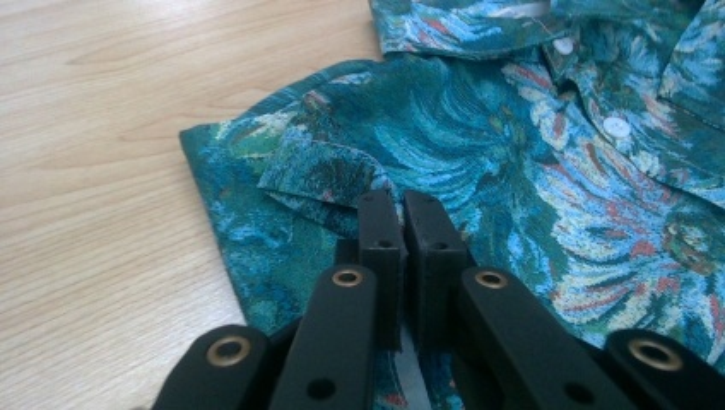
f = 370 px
- what is distance of the point at [154, 81] to the camera
A: 3 inches B: 2 inches C: 14 inches D: 7 inches
- D
- What's the depth of the point at [187, 381] in this frame?
A: 5 inches B: 3 inches C: 2 inches
- C
- How far off is the point at [187, 381] from the point at [271, 125]?
A: 4 inches B: 1 inch C: 9 inches D: 2 inches
- A
- If you measured straight from the point at [223, 214] to the point at [154, 81] with a ruler, what would you get?
A: 6 inches B: 2 inches C: 4 inches D: 3 inches
- C
- Report the depth value at the point at [69, 156]. No need to be exact.
- 6 inches
